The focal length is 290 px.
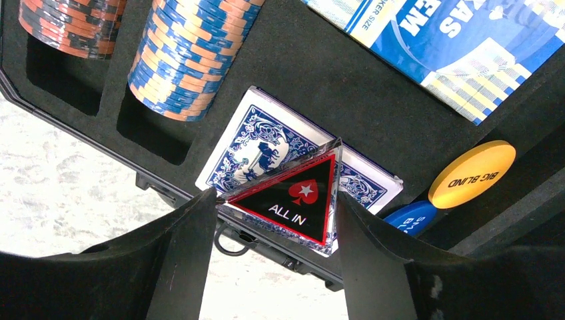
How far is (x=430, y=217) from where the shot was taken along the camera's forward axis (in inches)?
6.77

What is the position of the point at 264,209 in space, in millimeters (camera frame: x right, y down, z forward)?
(-12, 26, 147)

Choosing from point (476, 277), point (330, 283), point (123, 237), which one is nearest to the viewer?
point (476, 277)

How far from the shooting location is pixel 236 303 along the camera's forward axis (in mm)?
311

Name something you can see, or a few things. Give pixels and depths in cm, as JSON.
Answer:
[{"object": "blue card deck", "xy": [260, 143], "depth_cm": 14.2}]

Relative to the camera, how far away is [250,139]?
14.1 cm

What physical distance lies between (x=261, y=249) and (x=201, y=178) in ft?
0.329

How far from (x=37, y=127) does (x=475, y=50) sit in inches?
11.61

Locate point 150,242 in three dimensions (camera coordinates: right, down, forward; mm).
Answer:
(-37, 23, 78)

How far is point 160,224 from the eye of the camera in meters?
0.095

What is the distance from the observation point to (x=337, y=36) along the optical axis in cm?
11.9

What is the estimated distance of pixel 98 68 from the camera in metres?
0.163

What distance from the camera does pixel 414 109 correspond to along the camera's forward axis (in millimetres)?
130

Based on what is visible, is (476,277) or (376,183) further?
(376,183)

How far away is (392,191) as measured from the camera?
0.146 m

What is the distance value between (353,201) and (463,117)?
0.209 ft

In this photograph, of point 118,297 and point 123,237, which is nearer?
point 118,297
